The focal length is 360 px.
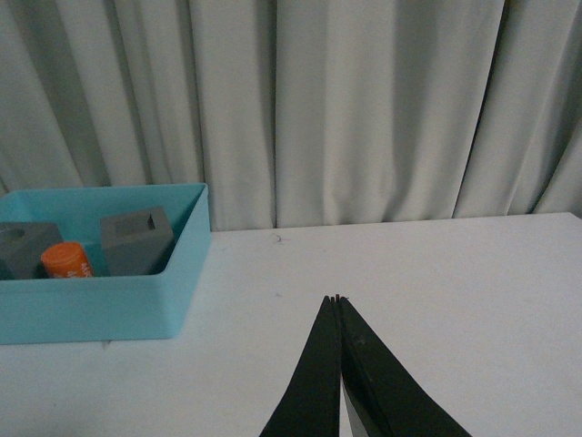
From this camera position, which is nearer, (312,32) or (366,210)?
(312,32)

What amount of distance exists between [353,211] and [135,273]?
36.8 centimetres

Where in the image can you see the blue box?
[101, 305]

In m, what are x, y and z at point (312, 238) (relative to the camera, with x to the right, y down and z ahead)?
(0.036, 0.026, 0.625)

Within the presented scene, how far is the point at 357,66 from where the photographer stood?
50.1 cm

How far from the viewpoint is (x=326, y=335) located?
3.18 inches

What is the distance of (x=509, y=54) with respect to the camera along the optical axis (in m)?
0.498

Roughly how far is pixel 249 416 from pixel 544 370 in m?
0.319

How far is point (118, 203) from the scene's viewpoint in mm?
585

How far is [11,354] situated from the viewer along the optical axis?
1.403ft

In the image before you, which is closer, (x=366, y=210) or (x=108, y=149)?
(x=108, y=149)

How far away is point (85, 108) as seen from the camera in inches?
21.02

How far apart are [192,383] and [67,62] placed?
46.1 cm

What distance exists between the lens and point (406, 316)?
1.524 feet

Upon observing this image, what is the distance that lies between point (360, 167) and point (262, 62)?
0.221m

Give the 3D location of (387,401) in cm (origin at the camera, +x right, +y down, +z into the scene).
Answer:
(1.7, 3.1, 6.3)

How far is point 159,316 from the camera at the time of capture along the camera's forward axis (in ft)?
1.361

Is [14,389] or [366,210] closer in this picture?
[14,389]
